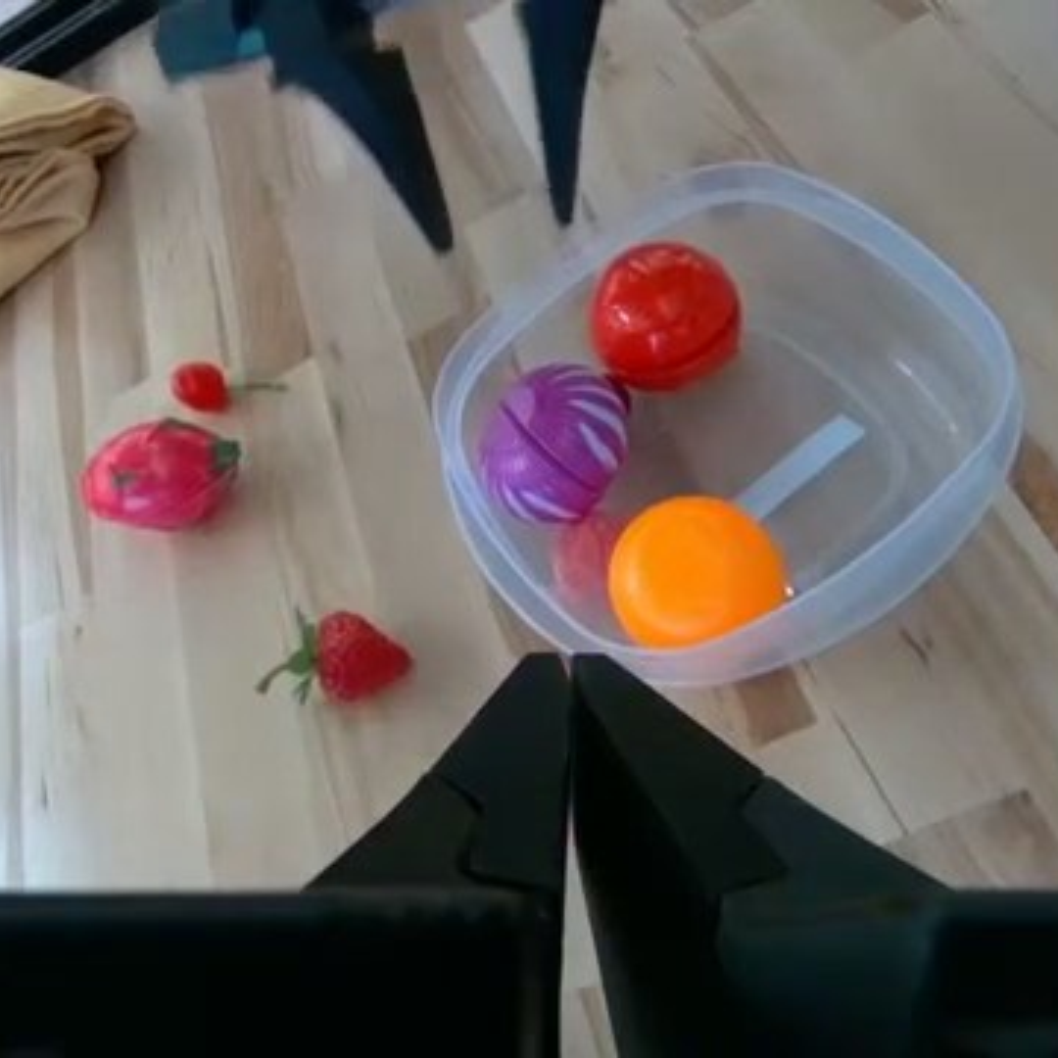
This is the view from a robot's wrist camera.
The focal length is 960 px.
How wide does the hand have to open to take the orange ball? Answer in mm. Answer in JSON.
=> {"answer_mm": 50}
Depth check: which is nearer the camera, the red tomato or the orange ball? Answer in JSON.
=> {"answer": "orange ball"}
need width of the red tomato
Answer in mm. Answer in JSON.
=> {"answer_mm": 52}
